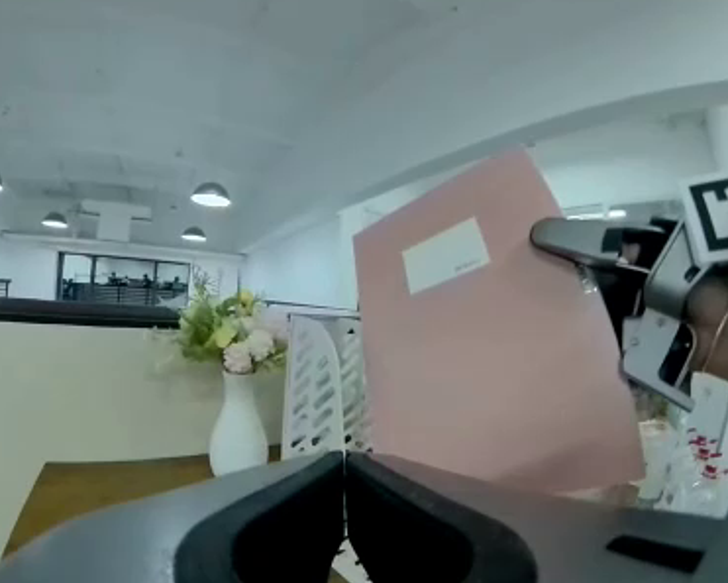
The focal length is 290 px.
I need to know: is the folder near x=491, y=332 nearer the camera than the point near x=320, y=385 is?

Yes

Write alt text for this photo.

A gripper holds up a pink folder beside a white vase of flowers in an office-like room.

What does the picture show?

A wrist-camera view shows a pink folder held by a gripper on the right, with a white perforated holder and a vase of flowers to its left, and hanging lamps in the room behind.

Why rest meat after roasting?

Resting helps the meat keep its juices when it is cut.

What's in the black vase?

The vase is white; it holds flowers.

